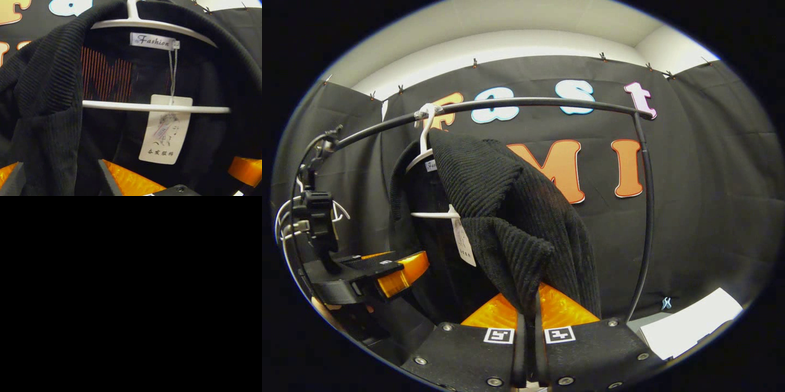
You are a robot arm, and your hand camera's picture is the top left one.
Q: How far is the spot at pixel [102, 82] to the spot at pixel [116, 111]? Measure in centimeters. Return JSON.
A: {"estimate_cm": 4.1}
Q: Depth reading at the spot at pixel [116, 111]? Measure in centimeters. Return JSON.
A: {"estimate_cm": 17.2}
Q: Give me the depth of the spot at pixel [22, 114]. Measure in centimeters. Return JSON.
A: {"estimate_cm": 12.7}
